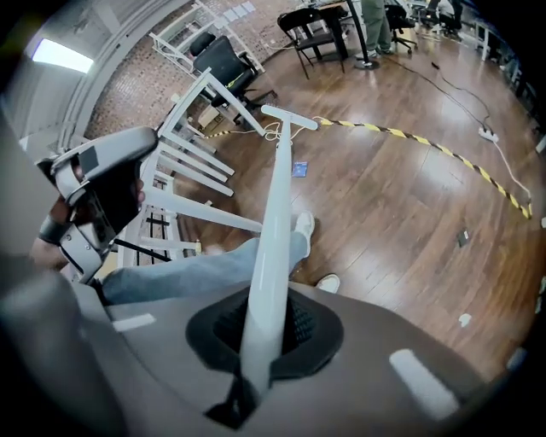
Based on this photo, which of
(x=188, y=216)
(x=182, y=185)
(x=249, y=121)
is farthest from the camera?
(x=182, y=185)

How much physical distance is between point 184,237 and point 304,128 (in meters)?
1.90

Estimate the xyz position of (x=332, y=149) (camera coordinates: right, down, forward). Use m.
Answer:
(0.414, -0.437, 0.759)

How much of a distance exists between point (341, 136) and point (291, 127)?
456 millimetres

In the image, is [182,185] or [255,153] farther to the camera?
[182,185]

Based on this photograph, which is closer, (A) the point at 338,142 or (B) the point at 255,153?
(A) the point at 338,142

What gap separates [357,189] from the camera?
0.63 m

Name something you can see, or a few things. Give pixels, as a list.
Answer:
- handle (275,223)

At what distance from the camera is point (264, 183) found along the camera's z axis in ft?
3.27

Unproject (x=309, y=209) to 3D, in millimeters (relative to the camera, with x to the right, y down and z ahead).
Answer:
(237, -35, 763)

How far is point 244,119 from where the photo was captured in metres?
1.25

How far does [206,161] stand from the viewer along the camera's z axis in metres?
1.67

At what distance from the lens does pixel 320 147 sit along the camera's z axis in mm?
811

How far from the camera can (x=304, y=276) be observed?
68.3cm

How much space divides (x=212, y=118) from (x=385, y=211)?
2612 millimetres

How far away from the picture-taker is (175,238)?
164.3 cm

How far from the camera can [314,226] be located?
2.369 feet

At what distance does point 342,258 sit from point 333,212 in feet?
0.84
